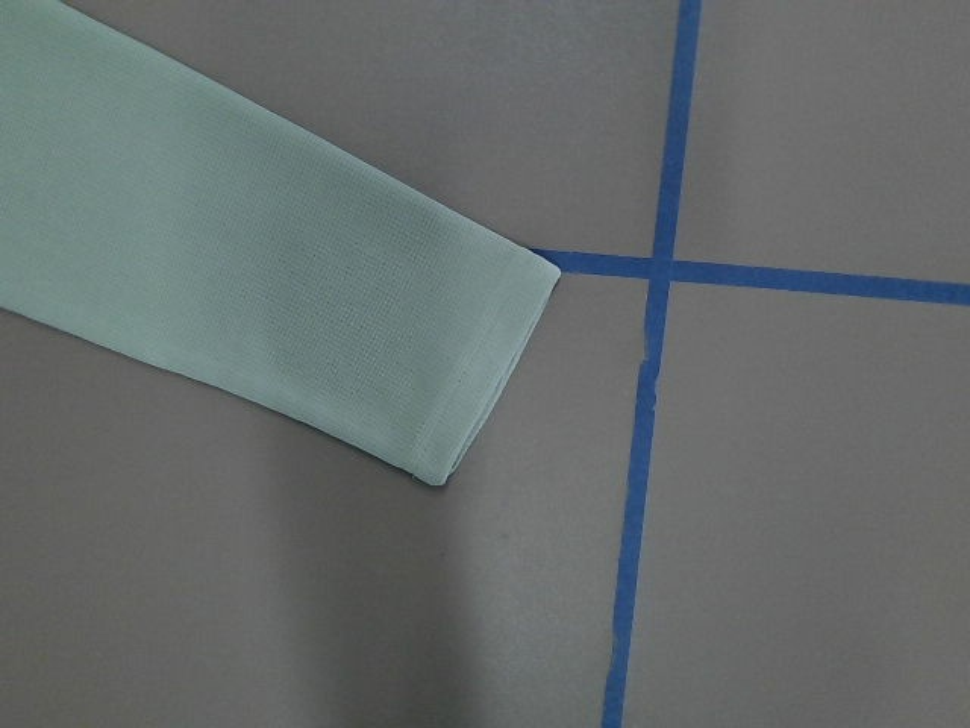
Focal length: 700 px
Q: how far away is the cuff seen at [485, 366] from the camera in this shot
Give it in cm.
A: Somewhere near 34.4 centimetres.
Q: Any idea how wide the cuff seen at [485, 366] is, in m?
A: Looks like 0.025 metres.
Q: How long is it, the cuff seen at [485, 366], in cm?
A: Best guess, 12.4 centimetres.
